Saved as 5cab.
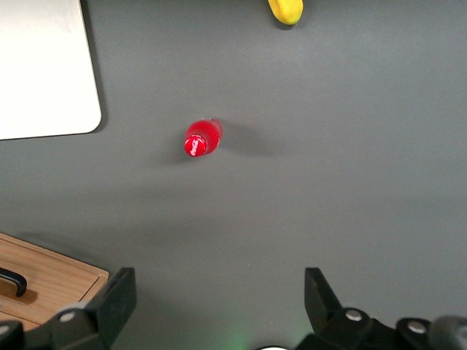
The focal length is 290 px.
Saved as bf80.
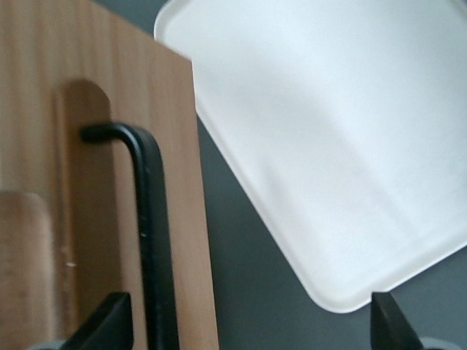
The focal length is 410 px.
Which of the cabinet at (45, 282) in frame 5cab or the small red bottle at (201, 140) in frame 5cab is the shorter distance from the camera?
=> small red bottle
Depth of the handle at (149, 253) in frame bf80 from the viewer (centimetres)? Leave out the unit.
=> 16.5
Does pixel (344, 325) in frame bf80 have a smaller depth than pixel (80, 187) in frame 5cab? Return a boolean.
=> True
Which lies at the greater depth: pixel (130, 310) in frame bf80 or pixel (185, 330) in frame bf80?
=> pixel (185, 330) in frame bf80
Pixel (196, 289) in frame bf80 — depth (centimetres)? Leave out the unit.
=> 22.2
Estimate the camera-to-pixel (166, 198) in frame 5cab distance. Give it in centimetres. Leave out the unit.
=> 57.4
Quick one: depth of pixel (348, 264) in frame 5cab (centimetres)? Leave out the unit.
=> 61.8
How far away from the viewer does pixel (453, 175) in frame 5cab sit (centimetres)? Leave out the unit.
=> 57.3
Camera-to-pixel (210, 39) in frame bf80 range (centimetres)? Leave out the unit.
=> 45.1
